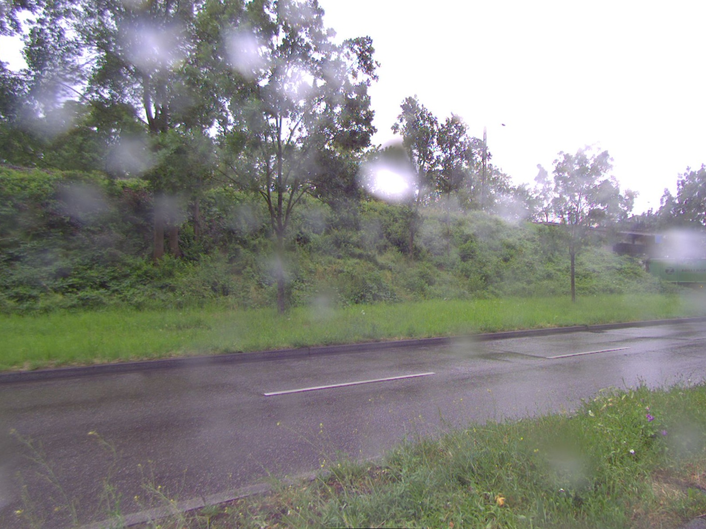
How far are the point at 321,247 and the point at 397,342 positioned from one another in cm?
1147

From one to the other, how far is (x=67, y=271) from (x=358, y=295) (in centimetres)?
1031

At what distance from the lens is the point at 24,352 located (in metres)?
7.97

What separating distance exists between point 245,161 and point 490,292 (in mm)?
14048

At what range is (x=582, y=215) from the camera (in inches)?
810

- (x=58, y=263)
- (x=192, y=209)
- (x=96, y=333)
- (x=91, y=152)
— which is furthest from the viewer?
(x=91, y=152)

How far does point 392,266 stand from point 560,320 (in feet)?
31.1

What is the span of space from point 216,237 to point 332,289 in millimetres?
6088

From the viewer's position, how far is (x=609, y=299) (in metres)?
21.9

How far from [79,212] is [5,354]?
12.1 meters

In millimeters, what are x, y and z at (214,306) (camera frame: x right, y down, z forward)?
(-4529, 1325, 14527)

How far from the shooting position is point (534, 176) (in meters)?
20.5

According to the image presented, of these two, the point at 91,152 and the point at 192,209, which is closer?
the point at 192,209

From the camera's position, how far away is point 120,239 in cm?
1721

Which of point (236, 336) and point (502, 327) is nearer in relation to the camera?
point (236, 336)

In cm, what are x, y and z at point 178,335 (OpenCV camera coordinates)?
(-363, 144, 926)

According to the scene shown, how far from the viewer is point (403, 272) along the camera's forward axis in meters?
21.7

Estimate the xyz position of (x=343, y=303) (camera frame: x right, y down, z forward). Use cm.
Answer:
(-33, 138, 1585)

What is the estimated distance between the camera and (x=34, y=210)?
17.5 metres

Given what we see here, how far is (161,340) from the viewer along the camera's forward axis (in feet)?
30.3

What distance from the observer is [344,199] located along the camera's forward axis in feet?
41.7

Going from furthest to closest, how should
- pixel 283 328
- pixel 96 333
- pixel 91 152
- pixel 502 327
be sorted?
pixel 91 152 → pixel 502 327 → pixel 283 328 → pixel 96 333
